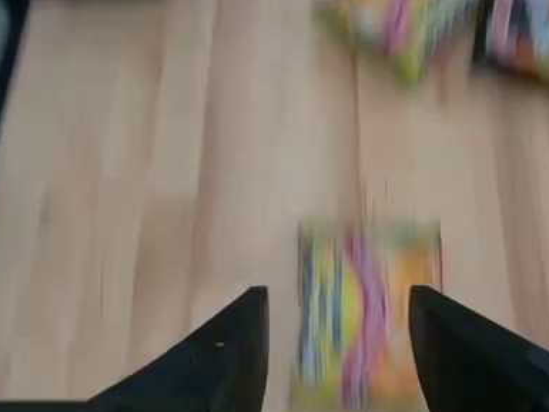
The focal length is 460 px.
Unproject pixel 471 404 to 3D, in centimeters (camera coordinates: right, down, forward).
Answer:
(3.2, 3.2, 7.2)

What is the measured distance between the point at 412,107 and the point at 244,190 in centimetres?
16.6

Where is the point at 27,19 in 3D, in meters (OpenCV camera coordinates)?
(-0.253, -0.192, 0.497)

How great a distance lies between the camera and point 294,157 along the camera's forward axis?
403 mm

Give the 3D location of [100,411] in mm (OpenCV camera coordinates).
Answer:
(-13, 16, 35)

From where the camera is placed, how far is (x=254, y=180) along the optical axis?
399 mm

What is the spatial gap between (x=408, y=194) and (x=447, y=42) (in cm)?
16.1

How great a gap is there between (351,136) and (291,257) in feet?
0.394

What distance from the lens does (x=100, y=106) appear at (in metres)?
0.445

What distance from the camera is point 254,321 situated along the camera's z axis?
0.277 ft

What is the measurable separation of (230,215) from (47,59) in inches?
10.07

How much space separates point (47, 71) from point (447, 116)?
1.251 ft

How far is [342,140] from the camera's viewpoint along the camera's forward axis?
1.326 ft

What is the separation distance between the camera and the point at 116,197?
0.408m

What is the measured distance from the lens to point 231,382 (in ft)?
0.227

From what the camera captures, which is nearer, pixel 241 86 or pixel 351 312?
pixel 351 312

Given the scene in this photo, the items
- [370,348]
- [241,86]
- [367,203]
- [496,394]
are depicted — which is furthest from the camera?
[241,86]

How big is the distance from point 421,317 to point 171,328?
11.78 inches

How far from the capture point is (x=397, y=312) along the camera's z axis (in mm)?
308

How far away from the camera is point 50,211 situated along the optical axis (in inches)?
16.13

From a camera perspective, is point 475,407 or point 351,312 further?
point 351,312

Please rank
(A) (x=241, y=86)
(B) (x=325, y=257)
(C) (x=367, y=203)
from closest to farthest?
(B) (x=325, y=257) → (C) (x=367, y=203) → (A) (x=241, y=86)

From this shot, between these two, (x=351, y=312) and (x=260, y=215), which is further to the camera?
(x=260, y=215)
